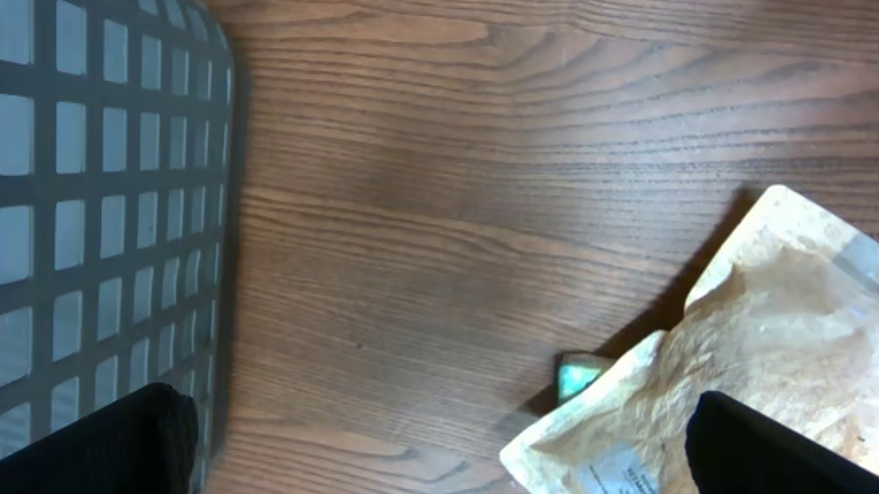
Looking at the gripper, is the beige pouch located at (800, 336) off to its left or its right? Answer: Confirmed: right.
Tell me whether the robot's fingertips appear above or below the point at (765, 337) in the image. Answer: In the image, the robot's fingertips are below the point at (765, 337).
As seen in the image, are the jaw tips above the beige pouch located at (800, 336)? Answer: No.
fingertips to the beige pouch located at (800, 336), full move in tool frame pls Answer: It's 16.7 cm to the right, 7.5 cm down and 12.1 cm forward in the gripper's frame.
